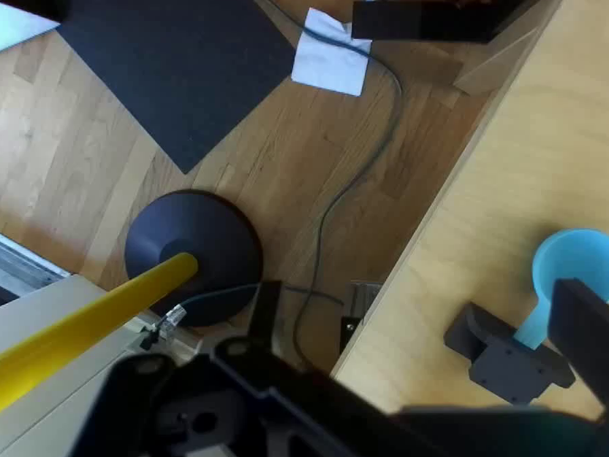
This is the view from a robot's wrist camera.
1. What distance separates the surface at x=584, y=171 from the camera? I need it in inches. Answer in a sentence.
The range from the camera to the surface at x=584, y=171 is 16.1 inches.
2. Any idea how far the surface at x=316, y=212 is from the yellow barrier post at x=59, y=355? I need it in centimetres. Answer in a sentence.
The real-world distance between the surface at x=316, y=212 and the yellow barrier post at x=59, y=355 is approximately 66.3 centimetres.
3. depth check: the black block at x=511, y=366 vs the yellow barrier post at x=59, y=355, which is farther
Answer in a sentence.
Of the black block at x=511, y=366 and the yellow barrier post at x=59, y=355, the more distant from the viewpoint is the yellow barrier post.
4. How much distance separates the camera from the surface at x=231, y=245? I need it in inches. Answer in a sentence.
The surface at x=231, y=245 is at a depth of 48.4 inches.
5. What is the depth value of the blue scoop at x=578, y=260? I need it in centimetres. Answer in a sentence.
The range from the camera to the blue scoop at x=578, y=260 is 40.4 centimetres.
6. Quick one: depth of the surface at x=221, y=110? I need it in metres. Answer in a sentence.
The z-distance from the camera to the surface at x=221, y=110 is 1.210 metres.
